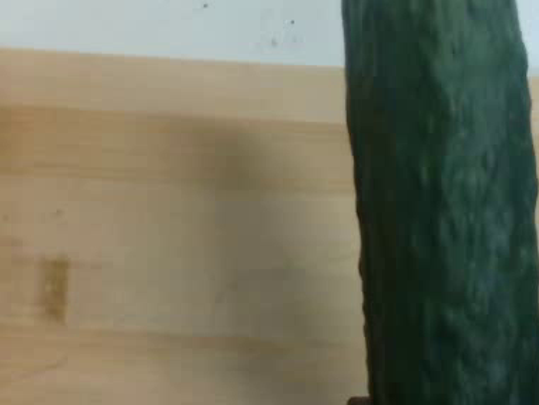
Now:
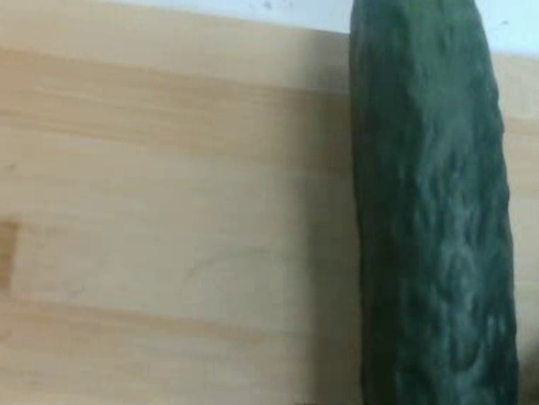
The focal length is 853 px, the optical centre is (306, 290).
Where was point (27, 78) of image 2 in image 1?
[65, 132]
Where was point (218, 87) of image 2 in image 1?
[233, 125]
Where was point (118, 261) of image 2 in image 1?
[156, 289]
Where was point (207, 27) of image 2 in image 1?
[219, 72]
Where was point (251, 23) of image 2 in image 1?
[258, 65]
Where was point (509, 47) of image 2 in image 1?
hidden
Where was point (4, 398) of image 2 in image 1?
out of view
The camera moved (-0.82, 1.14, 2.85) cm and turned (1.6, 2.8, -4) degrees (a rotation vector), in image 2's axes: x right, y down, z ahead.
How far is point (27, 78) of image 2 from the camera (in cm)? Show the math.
Match in image 1: (65, 132)
Lens distortion: small
With the camera's turn undone = (65, 132) rotated by (-1.6, -2.8, 4) degrees = (32, 136)
Shift in y = 136 − 78 = 58 px
Pixels from centre = 136 − 290 = -154 px
Depth = (focal length × move down − pixels from centre × move ahead) / shift = (853 × 1.14 − (-154) × 2.85) / 58 = (972.42 − (-438.9)) / 58 = 1411.32 / 58 = 24.3 cm
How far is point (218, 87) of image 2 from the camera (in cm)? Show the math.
Match in image 1: (233, 125)
Lens distortion: small
With the camera's turn undone = (233, 125) rotated by (-1.6, -2.8, 4) degrees = (202, 143)
Shift in y = 143 − 87 = 56 px
Pixels from centre = 143 − 290 = -147 px
Depth = (focal length × move down − pixels from centre × move ahead) / shift = (853 × 1.14 − (-147) × 2.85) / 56 = (972.42 − (-418.95)) / 56 = 1391.37 / 56 = 24.8 cm
